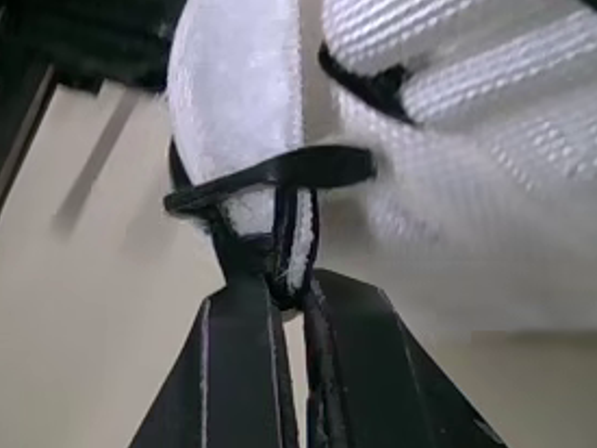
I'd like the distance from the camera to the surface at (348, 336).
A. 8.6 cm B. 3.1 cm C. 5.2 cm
A.
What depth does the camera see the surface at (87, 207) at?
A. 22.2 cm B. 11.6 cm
A.
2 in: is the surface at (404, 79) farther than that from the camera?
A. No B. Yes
B.
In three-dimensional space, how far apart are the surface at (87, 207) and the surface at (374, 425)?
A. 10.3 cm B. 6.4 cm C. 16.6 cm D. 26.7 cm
C.
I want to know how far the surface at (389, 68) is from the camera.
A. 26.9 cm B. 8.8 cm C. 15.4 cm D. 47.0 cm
B.
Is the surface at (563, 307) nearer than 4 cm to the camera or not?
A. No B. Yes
A.
